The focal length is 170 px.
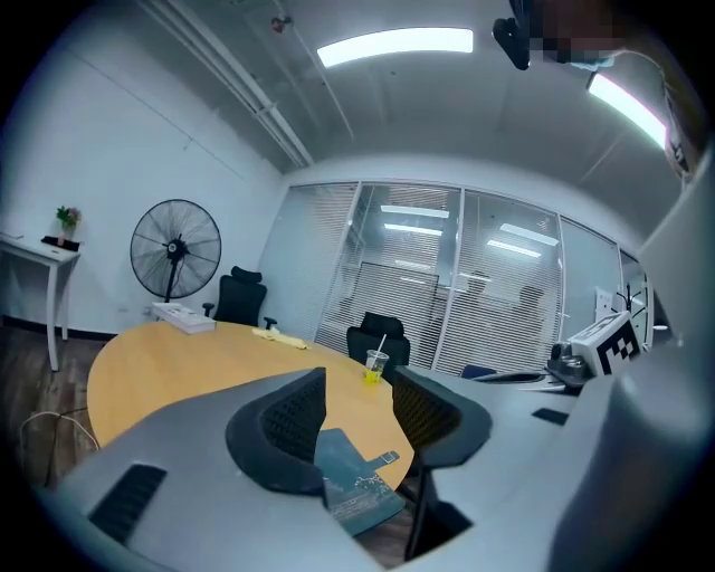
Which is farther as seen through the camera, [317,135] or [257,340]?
[317,135]

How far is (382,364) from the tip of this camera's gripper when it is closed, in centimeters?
62.3

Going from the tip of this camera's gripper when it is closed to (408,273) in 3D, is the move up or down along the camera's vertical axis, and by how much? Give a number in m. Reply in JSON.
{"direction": "up", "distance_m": 0.152}

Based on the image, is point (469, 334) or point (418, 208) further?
point (418, 208)

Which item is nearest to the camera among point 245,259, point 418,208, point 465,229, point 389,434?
point 389,434

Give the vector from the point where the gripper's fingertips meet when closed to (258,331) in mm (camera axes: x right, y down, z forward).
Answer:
(-538, 198, 699)

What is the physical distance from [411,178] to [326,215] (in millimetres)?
1002

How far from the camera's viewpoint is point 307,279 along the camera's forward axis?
169.1 centimetres

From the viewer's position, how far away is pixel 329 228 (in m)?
1.745

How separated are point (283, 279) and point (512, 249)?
90.36 inches

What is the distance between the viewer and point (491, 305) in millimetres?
1145

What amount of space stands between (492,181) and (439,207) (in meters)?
0.662

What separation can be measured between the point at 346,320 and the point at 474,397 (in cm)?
150.4

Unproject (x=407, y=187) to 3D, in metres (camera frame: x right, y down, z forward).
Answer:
(0.520, -1.022, 1.581)

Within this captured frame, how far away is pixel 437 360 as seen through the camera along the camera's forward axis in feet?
3.934

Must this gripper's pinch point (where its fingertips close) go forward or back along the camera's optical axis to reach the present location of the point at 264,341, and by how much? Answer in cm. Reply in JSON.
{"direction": "forward", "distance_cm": 62.5}

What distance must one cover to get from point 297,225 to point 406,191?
4.233 feet

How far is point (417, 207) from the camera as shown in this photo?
151.3cm

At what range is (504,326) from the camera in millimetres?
1075

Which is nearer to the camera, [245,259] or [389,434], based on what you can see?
[389,434]

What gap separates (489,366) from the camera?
1044 mm

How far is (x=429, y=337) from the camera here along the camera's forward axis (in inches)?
50.10

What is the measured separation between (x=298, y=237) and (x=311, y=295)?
0.724 m

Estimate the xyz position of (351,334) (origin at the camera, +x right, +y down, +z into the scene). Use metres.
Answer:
(-0.043, 0.345, 1.124)

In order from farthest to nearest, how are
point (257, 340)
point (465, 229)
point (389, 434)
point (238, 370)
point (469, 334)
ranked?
point (465, 229), point (469, 334), point (257, 340), point (238, 370), point (389, 434)

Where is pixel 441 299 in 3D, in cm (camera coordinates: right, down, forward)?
(69.6, 12.9, 130.0)

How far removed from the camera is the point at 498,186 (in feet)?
4.058
